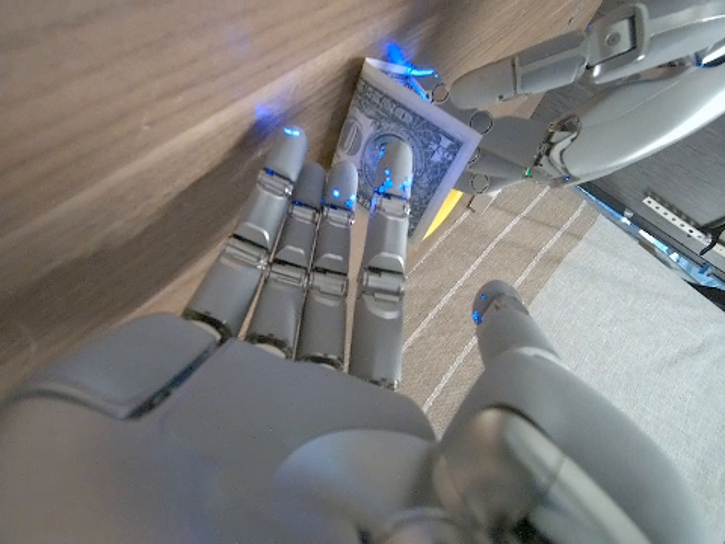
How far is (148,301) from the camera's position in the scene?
15.7 cm

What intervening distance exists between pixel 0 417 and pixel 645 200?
9.627ft

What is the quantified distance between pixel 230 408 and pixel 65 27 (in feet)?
0.310

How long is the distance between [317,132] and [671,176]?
2690 millimetres

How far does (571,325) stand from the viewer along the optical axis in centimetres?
85.7

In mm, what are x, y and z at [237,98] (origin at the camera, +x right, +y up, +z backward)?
(-49, 62, -132)

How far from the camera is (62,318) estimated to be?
12.5 cm

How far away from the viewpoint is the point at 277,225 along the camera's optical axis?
0.401ft

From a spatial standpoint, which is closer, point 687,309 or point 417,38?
point 417,38

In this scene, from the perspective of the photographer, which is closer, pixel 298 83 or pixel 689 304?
pixel 298 83

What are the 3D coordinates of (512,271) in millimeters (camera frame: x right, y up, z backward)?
(393, 0, -903)

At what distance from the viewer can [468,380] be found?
2.485ft

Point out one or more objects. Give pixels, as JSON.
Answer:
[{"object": "bill", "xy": [401, 135]}]

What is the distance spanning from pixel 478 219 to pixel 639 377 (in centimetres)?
52.2

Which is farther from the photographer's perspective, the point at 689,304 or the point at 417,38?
the point at 689,304

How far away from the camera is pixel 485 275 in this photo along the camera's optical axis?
88.5 centimetres

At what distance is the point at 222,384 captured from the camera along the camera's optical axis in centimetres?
6.4

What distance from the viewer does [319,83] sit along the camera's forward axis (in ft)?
0.538
